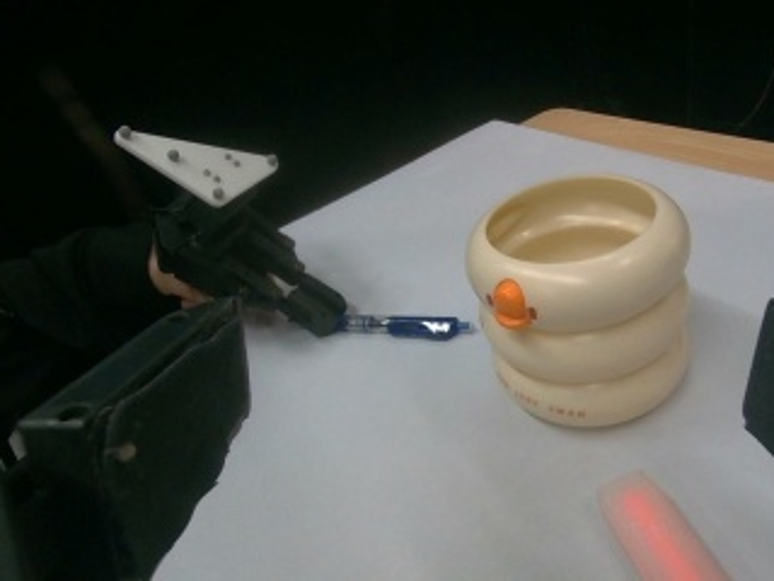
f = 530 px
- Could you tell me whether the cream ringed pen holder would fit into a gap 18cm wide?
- yes
